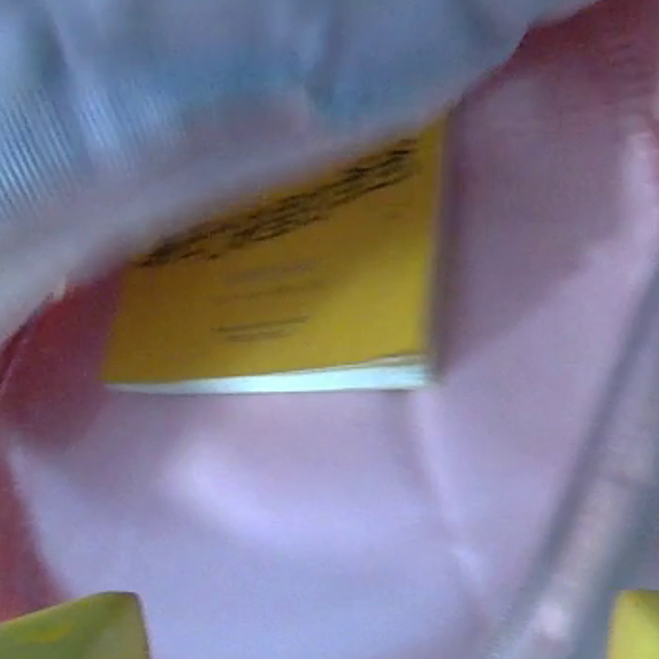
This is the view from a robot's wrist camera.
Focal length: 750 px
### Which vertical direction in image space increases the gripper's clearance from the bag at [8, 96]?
Down

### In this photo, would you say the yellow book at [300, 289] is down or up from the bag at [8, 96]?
Down

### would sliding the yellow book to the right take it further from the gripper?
No

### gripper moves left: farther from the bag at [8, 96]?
No

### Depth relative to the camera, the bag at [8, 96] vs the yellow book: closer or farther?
Closer

